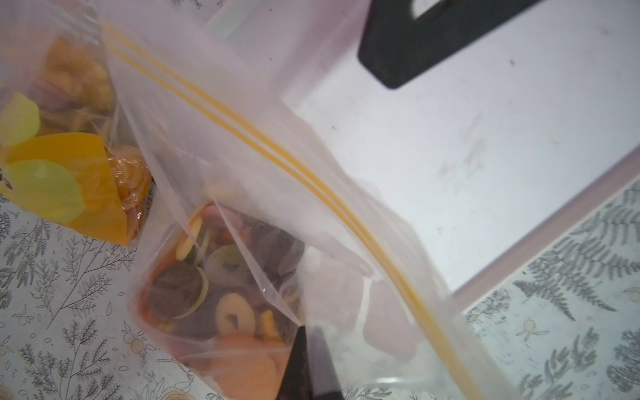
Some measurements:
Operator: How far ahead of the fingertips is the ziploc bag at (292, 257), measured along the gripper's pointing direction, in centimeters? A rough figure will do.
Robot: Approximately 8 cm
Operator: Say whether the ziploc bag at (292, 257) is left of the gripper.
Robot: Yes
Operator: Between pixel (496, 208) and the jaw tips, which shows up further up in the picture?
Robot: Pixel (496, 208)
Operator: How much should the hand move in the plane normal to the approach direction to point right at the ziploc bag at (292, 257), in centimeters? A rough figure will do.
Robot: Left by 2 cm and down by 2 cm
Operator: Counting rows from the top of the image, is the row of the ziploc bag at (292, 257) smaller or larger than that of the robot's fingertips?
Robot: Smaller
